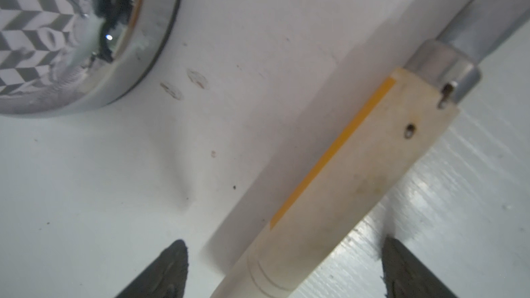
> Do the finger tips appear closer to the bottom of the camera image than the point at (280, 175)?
Yes.
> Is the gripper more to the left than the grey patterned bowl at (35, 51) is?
no
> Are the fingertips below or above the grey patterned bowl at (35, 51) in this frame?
In the frame, the fingertips are below the grey patterned bowl at (35, 51).
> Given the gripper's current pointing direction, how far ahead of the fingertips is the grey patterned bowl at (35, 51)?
About 2.8 cm along the axis.
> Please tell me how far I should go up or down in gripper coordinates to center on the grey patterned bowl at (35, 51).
Move the gripper 7.1 cm up.
